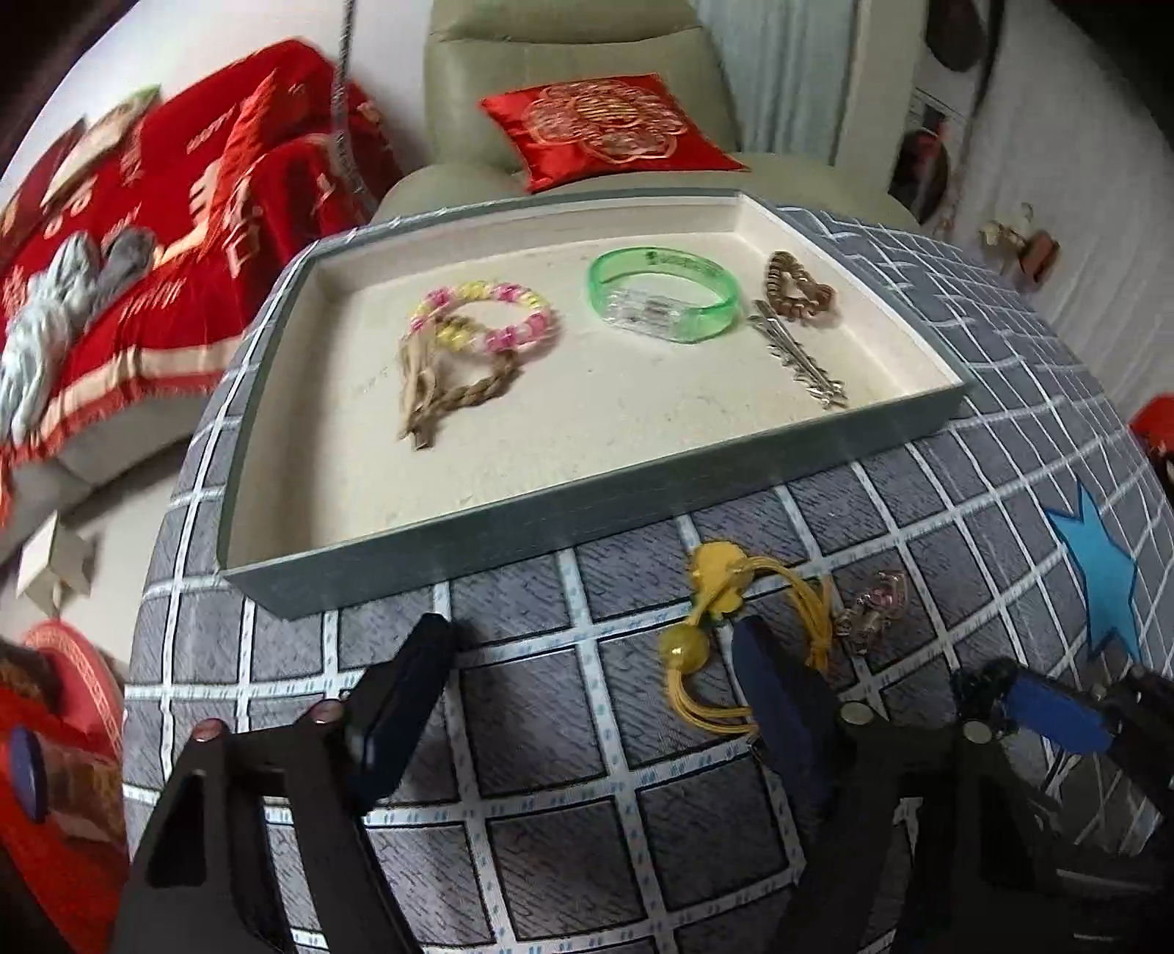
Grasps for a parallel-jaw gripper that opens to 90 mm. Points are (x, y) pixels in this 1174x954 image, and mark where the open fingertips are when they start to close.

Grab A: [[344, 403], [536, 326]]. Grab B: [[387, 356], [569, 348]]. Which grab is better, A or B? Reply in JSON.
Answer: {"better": "B", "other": "finger_hits_object"}

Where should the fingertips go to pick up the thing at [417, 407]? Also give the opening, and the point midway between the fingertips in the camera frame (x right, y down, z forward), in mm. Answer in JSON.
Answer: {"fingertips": [[383, 357], [574, 346]], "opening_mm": 85, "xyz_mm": [-50, -64, 179]}

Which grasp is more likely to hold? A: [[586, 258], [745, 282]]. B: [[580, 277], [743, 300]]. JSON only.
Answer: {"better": "B", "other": "slips"}

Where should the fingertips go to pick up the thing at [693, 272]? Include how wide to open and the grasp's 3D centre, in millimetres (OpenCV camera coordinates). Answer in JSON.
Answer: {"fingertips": [[572, 287], [751, 313]], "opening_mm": 90, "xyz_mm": [34, -101, 205]}

